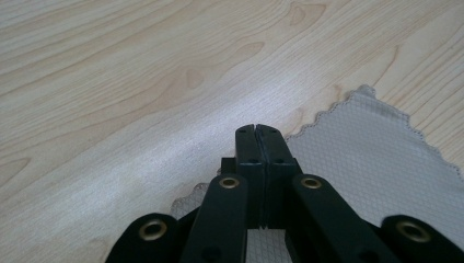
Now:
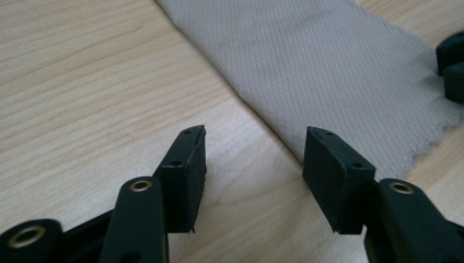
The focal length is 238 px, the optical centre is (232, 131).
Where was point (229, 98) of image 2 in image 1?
out of view
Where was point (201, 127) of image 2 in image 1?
on the gripper
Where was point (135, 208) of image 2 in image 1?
on the gripper
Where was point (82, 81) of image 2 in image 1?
out of view
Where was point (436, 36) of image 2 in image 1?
out of view
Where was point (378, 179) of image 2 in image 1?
on the gripper
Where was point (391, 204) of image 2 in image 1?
on the gripper
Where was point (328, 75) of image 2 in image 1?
out of view
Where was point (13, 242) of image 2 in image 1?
on the gripper
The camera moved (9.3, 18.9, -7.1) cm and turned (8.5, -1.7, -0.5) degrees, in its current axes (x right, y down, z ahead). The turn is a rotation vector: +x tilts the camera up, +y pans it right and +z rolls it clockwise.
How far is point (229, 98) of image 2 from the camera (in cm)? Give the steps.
Match in image 1: out of view, so can't triangulate
Depth by eye: about 13.2 cm
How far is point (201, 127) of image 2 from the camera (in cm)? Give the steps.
Match in image 1: it moves with the camera, so can't triangulate
Depth by eye: about 9.8 cm
